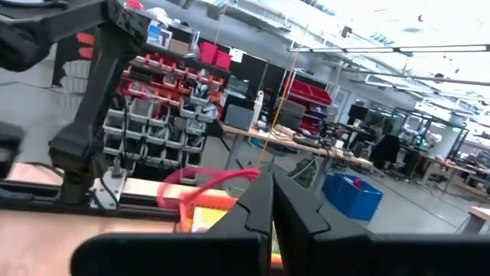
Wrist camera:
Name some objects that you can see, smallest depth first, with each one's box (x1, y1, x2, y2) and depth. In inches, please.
1. wooden workbench: [0, 164, 196, 276], 16.2 in
2. gray storage bin: [103, 117, 124, 136], 80.8 in
3. gray storage bin: [129, 98, 153, 123], 82.5 in
4. gray storage bin: [179, 100, 200, 119], 85.2 in
5. gray storage bin: [146, 127, 169, 145], 86.2 in
6. gray storage bin: [198, 106, 218, 123], 86.3 in
7. gray storage bin: [149, 102, 170, 127], 86.3 in
8. gray storage bin: [186, 119, 207, 136], 86.8 in
9. gray storage bin: [165, 130, 187, 149], 87.0 in
10. red storage bin: [200, 42, 217, 64], 88.1 in
11. gray storage bin: [181, 135, 204, 153], 89.0 in
12. gray storage bin: [162, 149, 182, 166], 89.9 in
13. red storage bin: [214, 51, 232, 70], 90.0 in
14. wooden workbench: [220, 123, 373, 196], 101.3 in
15. blue plastic bin: [322, 173, 383, 222], 112.9 in
16. black monitor: [348, 104, 368, 120], 184.0 in

